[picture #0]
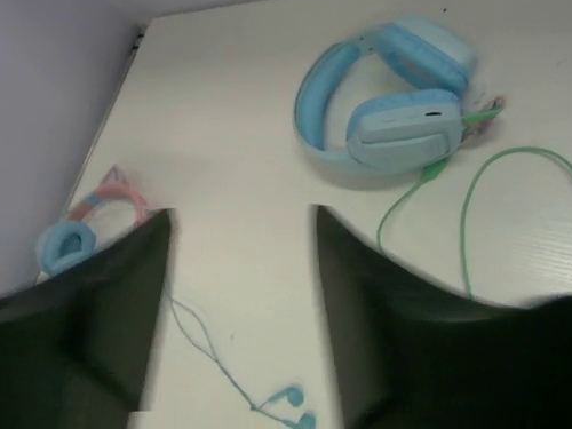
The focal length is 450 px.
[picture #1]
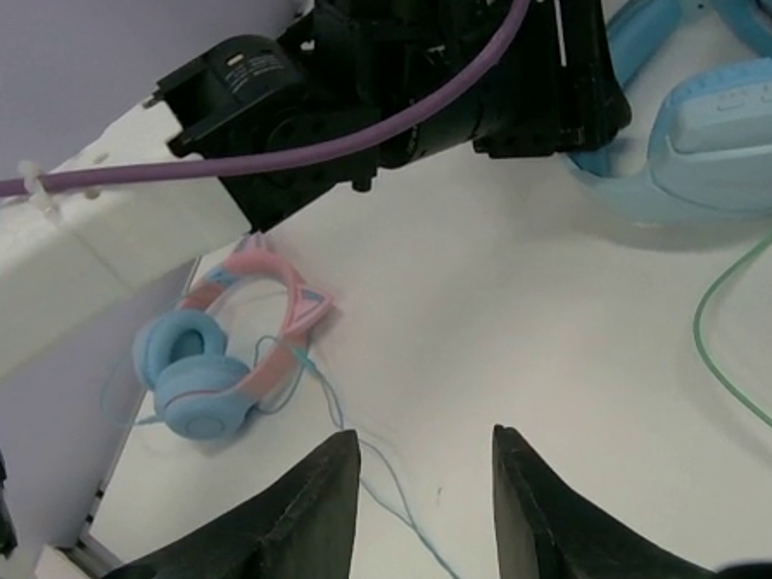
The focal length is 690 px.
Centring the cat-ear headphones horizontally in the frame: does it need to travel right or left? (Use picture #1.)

right

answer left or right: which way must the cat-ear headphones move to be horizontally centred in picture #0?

left

